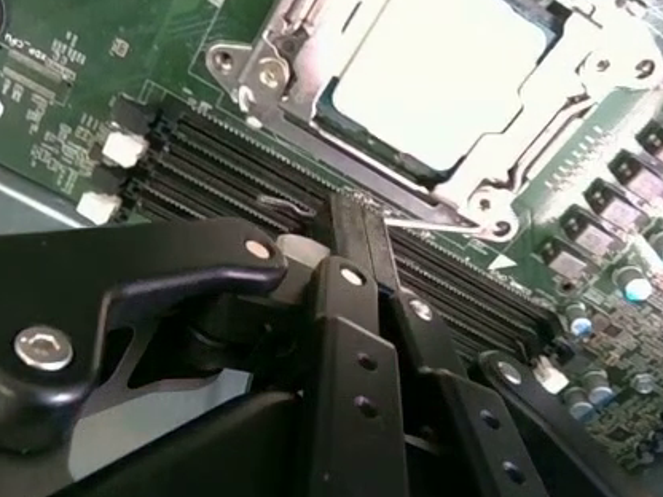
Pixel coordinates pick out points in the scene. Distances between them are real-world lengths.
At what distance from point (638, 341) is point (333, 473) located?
0.18m

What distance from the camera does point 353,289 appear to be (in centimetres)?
11.4

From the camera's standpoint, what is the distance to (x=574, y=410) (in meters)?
0.22

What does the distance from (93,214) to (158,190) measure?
20 millimetres

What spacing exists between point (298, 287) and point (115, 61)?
9.4 cm

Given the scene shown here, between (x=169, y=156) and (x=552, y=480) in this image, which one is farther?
(x=169, y=156)

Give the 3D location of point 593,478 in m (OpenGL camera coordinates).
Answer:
(0.040, -0.036, -0.098)

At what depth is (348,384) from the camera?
0.08 m

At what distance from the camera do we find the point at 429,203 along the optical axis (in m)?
0.19

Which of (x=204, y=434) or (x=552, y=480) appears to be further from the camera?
(x=552, y=480)

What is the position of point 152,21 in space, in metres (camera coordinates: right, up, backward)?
(-0.047, 0.059, -0.164)

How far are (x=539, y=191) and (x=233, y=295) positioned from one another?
0.375 ft

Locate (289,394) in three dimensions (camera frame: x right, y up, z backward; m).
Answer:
(-0.006, -0.021, -0.089)

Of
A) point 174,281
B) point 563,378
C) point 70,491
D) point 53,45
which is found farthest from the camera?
point 563,378

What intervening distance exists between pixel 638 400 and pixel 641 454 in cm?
2.4

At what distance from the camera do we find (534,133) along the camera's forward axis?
17.2cm

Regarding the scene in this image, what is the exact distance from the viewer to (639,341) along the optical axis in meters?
0.21

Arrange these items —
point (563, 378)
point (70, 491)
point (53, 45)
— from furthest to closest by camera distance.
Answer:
point (563, 378), point (53, 45), point (70, 491)

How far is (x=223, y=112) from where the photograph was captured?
17.6 cm

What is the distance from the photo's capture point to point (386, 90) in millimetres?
164

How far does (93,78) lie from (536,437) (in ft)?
0.47

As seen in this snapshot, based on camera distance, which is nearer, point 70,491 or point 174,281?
point 70,491

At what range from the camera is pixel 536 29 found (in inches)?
6.15
